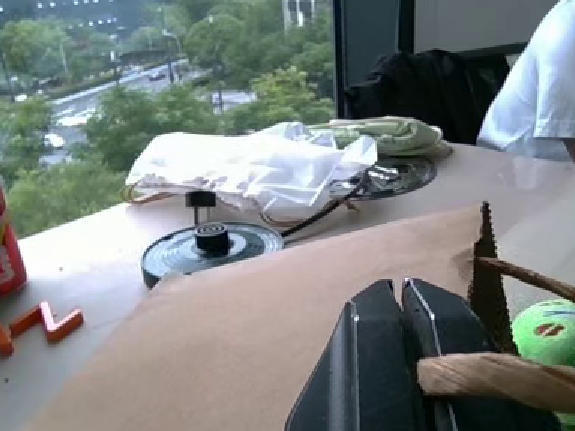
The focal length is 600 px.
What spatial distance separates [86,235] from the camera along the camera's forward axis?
61.3cm

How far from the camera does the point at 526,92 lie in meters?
0.879

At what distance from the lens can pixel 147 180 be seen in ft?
2.222

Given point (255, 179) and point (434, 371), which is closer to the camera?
point (434, 371)

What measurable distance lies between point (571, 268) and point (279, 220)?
0.895 ft

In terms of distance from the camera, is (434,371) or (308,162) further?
(308,162)

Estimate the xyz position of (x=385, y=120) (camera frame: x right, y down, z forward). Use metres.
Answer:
(0.123, -0.118, 0.753)

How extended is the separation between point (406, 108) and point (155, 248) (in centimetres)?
52.9

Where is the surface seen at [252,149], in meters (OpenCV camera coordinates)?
(-0.037, -0.070, 0.664)

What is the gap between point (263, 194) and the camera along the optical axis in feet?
1.951

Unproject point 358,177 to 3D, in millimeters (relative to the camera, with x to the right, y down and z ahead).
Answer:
(77, -40, 650)

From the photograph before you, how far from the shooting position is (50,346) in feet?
1.408

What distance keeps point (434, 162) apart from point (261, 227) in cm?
28.5

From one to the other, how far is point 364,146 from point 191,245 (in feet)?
0.735

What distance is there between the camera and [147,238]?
59.2 centimetres

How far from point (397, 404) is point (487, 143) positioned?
36.36 inches

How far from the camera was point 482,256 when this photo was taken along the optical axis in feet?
0.416

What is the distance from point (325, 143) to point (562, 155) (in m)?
0.386

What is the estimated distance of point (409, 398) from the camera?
0.059 meters

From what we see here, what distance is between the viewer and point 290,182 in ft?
1.998

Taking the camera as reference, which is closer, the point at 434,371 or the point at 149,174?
the point at 434,371
